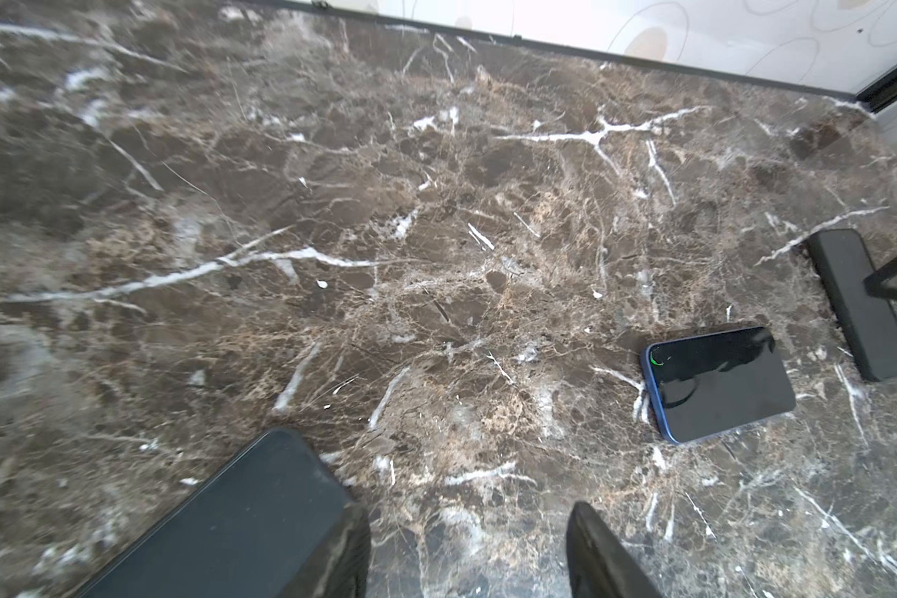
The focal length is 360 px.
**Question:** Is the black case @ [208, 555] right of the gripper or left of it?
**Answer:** left

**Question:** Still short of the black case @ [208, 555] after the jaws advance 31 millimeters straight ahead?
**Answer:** yep

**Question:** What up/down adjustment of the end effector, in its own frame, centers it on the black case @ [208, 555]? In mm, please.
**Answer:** down: 90 millimeters

